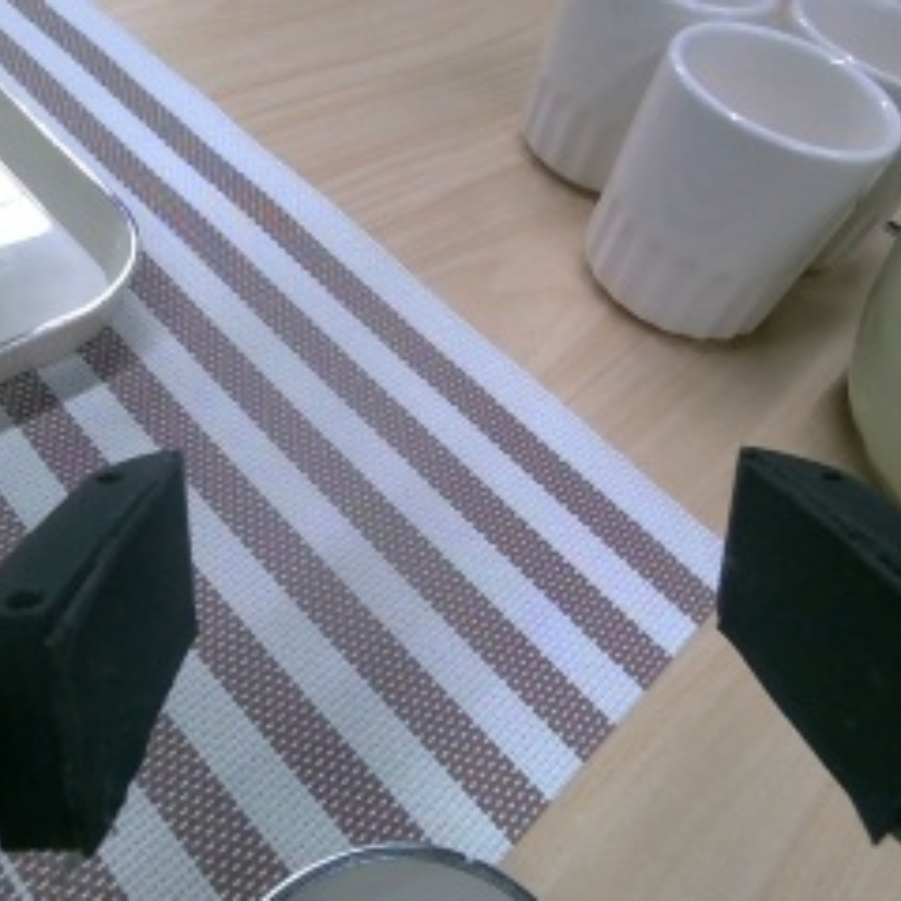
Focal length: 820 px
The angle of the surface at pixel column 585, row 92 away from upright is 2°.
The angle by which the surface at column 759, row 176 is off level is 89°.
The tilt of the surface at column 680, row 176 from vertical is 2°.
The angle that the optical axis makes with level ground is 50°.
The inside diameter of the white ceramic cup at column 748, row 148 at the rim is 5.7 centimeters.
